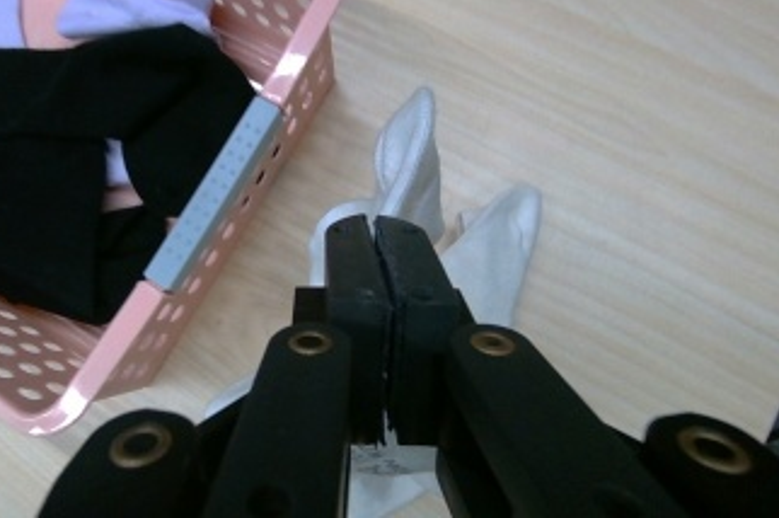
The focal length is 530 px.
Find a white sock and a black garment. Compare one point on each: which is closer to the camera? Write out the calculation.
White sock: pixel (485, 260), depth: about 24.1 cm
Black garment: pixel (146, 88), depth: about 27.3 cm
Compare the depths: 24.1 < 27.3
Answer: white sock
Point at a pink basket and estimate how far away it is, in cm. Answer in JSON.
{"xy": [39, 364], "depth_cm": 22.1}
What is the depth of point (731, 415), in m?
0.226
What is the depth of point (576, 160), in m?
0.259
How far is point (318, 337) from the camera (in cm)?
7.4
